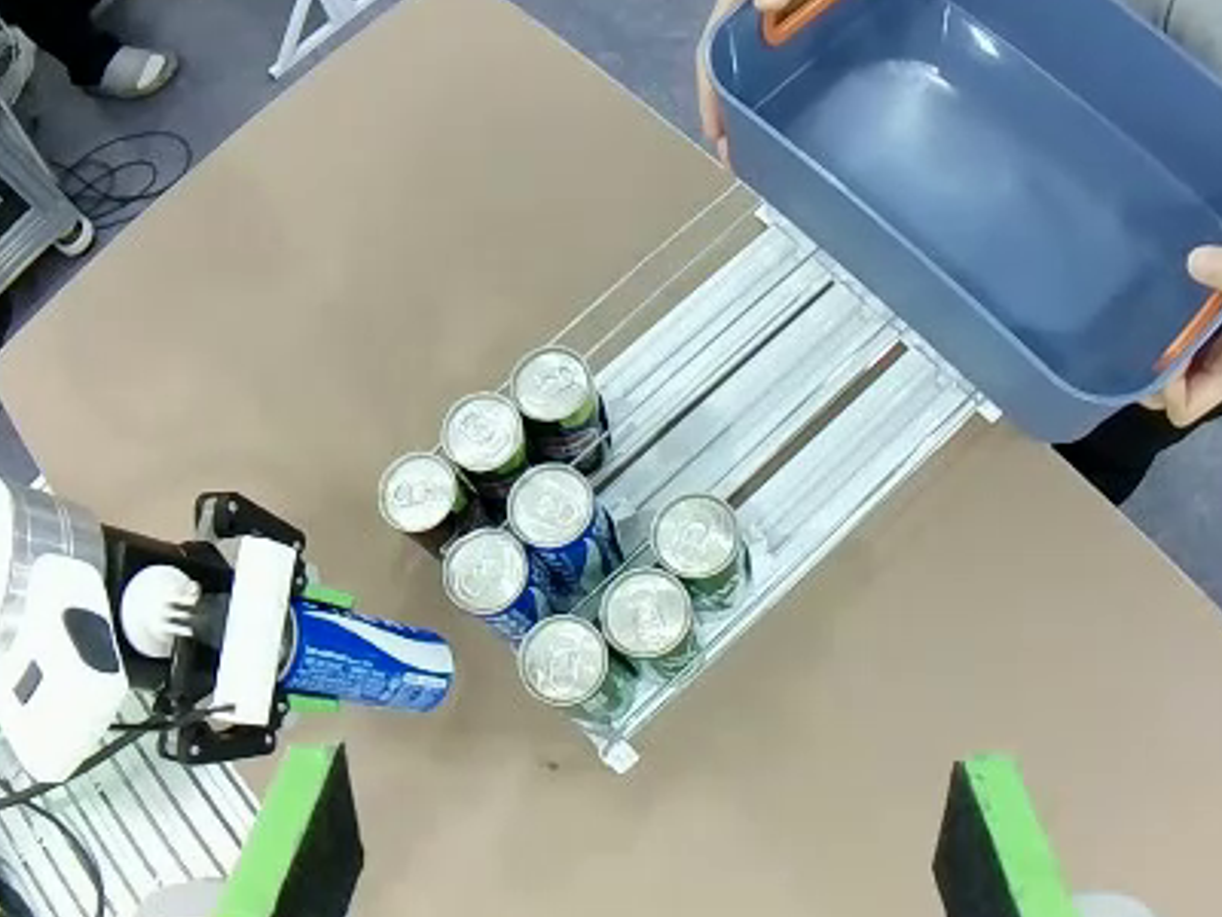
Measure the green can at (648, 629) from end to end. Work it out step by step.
True size ~ 5.9 cm
Edges: (639, 569), (655, 671)
Apparent size = sqrt((655 - 639)**2 + (671 - 569)**2) = 103 px
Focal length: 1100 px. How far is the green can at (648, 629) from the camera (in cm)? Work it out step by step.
Distance from the camera = focal length * true size / apparent size = 1100 * 5.9 / 103 = 63.0 cm
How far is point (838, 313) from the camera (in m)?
0.803
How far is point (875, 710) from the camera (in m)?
0.717
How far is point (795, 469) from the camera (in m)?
0.770
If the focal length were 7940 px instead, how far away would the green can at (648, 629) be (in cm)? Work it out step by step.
Distance from the camera = focal length * true size / apparent size = 7940 * 5.9 / 103 = 454.8 cm
